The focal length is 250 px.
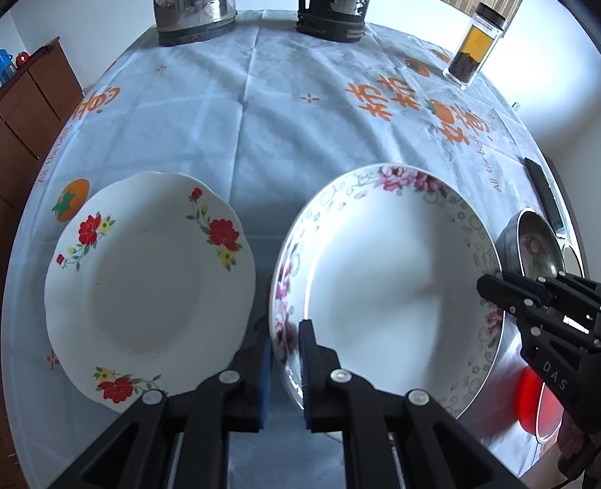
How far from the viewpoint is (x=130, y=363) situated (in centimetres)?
13.4

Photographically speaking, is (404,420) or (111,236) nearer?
(404,420)

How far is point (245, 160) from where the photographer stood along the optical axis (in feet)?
0.72

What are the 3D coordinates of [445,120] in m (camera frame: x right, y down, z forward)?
(0.218, -0.189, 0.299)

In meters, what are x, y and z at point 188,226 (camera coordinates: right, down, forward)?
(-0.083, -0.015, 0.174)

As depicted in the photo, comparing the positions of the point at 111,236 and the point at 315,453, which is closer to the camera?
the point at 315,453

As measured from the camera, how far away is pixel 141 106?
24.0cm

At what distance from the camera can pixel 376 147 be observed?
245mm

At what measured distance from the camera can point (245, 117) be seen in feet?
0.79

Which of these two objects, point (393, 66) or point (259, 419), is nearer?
point (259, 419)

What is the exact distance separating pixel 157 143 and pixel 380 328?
26.5 cm

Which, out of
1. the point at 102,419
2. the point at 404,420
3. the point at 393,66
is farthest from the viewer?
the point at 393,66

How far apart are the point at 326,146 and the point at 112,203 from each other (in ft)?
0.67

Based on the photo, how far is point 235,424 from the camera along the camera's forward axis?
58 mm

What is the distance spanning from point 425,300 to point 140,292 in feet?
0.70

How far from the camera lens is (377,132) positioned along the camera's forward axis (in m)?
0.26

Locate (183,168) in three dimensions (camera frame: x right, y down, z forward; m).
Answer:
(-0.107, -0.072, 0.209)

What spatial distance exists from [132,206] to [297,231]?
0.14 metres

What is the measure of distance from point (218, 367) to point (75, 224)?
16.8 centimetres

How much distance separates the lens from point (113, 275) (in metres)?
0.16

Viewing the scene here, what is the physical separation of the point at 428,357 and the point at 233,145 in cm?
24.5

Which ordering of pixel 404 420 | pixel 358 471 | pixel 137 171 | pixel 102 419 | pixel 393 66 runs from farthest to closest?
pixel 393 66
pixel 137 171
pixel 102 419
pixel 404 420
pixel 358 471

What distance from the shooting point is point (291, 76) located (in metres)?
0.28
